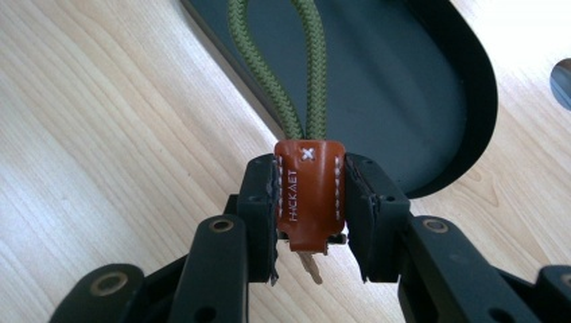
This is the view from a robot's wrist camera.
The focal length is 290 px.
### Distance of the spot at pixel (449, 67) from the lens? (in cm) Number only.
24.0

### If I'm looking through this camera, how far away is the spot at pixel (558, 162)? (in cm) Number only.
24.6

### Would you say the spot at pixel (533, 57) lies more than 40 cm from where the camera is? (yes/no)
No

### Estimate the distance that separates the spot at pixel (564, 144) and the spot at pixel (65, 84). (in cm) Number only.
40.0

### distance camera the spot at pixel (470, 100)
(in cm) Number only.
23.4

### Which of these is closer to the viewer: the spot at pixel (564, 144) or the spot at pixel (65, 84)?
spot at pixel (65, 84)

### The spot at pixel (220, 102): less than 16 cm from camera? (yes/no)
No

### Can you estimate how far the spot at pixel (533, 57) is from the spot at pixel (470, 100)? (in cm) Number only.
8.2

